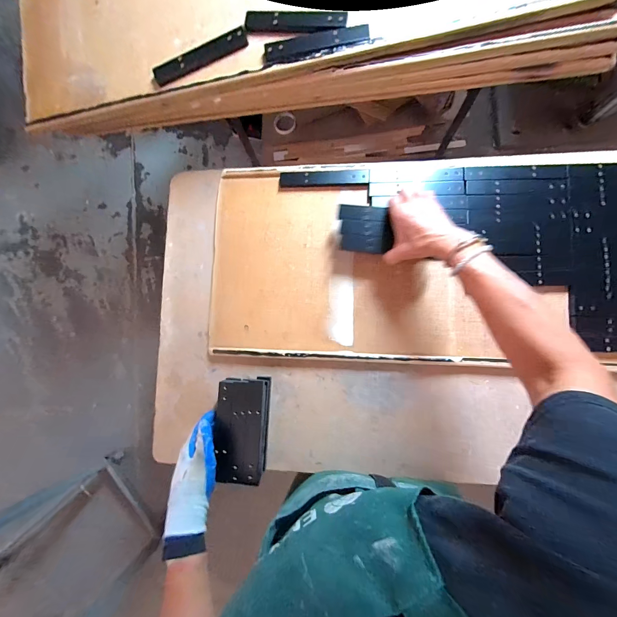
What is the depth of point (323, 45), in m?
0.491
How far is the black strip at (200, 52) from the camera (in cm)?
51.9
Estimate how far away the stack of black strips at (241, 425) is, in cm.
56.6
